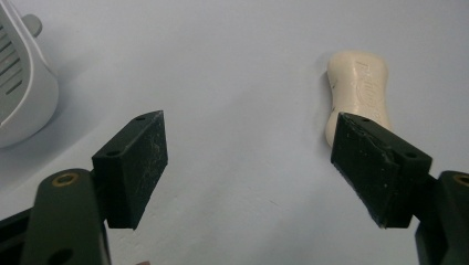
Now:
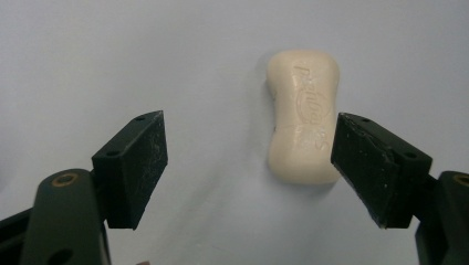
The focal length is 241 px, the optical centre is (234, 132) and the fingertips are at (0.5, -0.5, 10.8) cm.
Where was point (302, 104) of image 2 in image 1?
[361, 90]
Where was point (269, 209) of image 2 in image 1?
[320, 177]
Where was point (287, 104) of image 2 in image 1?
[347, 89]
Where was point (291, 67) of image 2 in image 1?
[352, 61]
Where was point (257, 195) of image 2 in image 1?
[311, 165]
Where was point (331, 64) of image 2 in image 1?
[384, 64]
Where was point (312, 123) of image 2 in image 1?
[369, 105]
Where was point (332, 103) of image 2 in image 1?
[383, 93]
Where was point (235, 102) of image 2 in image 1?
[297, 86]
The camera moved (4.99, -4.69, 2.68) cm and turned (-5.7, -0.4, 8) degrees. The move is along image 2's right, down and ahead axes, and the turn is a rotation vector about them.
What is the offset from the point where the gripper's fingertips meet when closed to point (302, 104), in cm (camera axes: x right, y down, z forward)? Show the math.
Same point in image 1: (361, 90)
Lens distortion: small
With the camera's turn undone = (361, 90) rotated by (5.7, 0.4, -8) degrees = (358, 47)
Parallax in y = 47 − 104 = -57 px
Pixels from centre = 47 − 132 = -85 px
Depth = (focal length × move down − pixels from centre × move ahead) / parallax = (241 × (-4.69) − (-85) × 2.68) / (-57) = (-1130.29 − (-227.8)) / (-57) = -902.49 / (-57) = 15.8 cm
Right of the camera = (x − centre x) × depth / focal length = (302 − 234) × 15.8 / 241 = 4.5 cm
Down from the camera = (y − centre y) × depth / focal length = (104 − 132) × 15.8 / 241 = -1.8 cm
Offset = (right, down, depth) − fingertips = (4.5, -1.8, 15.8) − (0.5, -0.5, 10.8) = (4.0, -1.3, 5.0) cm
Between the fingers? no
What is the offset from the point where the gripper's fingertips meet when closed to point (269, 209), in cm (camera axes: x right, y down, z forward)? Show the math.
Same point in image 1: (320, 177)
Lens distortion: small
With the camera's turn undone = (320, 177) rotated by (5.7, 0.4, -8) degrees = (325, 140)
Parallax in y = 140 − 209 = -69 px
Pixels from centre = 140 − 132 = 8 px
Depth = (focal length × move down − pixels from centre × move ahead) / parallax = (241 × (-4.69) − 8 × 2.68) / (-69) = (-1130.29 − 21.44) / (-69) = -1151.73 / (-69) = 16.7 cm
Right of the camera = (x − centre x) × depth / focal length = (269 − 234) × 16.7 / 241 = 2.4 cm
Down from the camera = (y − centre y) × depth / focal length = (209 − 132) × 16.7 / 241 = 5.3 cm
Offset = (right, down, depth) − fingertips = (2.4, 5.3, 16.7) − (0.5, -0.5, 10.8) = (1.9, 5.8, 5.9) cm
Between the fingers? no
